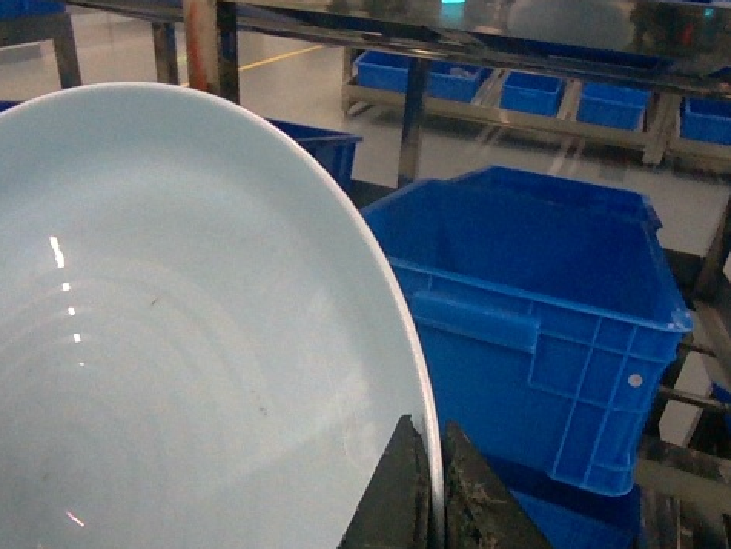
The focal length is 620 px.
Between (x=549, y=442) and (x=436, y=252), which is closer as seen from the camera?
(x=549, y=442)

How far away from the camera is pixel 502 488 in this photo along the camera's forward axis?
0.260ft

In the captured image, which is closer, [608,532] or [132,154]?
[132,154]

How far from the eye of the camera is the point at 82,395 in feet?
0.445

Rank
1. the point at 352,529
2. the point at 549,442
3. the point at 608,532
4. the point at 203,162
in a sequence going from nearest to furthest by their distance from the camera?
the point at 352,529 → the point at 203,162 → the point at 549,442 → the point at 608,532

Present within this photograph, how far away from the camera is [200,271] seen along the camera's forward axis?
13.3 cm

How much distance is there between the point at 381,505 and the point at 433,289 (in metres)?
0.441

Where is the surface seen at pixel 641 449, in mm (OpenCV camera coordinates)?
(277, 177, 612)

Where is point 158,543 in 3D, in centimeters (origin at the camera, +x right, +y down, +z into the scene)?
(-4.0, 5.2, 11.8)

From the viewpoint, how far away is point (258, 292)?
0.411 feet

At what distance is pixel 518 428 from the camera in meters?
0.516

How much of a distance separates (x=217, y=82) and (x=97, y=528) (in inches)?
22.41

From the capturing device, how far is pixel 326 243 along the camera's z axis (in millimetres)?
113

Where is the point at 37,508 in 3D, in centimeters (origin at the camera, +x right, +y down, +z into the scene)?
(-7.1, 5.0, 13.1)

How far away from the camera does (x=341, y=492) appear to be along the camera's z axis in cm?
10.6

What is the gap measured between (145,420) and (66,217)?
0.176 ft

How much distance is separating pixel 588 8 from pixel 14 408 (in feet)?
1.505

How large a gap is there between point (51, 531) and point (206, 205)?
0.250 feet

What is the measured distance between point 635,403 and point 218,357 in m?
0.421

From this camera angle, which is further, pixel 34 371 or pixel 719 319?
pixel 719 319

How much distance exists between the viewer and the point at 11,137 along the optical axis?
0.140 metres

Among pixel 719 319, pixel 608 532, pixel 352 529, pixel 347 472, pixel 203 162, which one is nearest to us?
pixel 352 529

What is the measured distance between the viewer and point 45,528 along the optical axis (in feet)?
0.421
